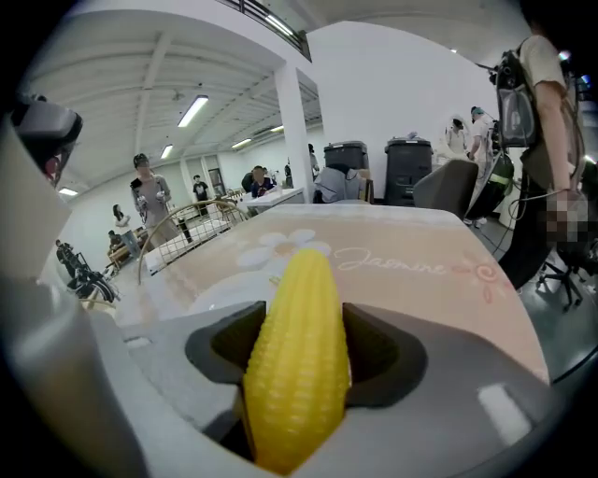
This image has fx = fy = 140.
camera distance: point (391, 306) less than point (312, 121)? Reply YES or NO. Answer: YES
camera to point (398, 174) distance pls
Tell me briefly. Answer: Roughly 144 centimetres.
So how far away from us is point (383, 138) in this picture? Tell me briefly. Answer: 179 centimetres from the camera.
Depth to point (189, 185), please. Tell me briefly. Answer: About 417 centimetres.
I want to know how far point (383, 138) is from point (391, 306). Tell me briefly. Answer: Around 259 centimetres, point to point.
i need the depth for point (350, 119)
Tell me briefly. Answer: Somewhere near 187 centimetres.
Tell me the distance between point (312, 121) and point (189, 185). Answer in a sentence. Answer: I'd say 496 centimetres.
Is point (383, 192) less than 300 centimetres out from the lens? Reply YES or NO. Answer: YES
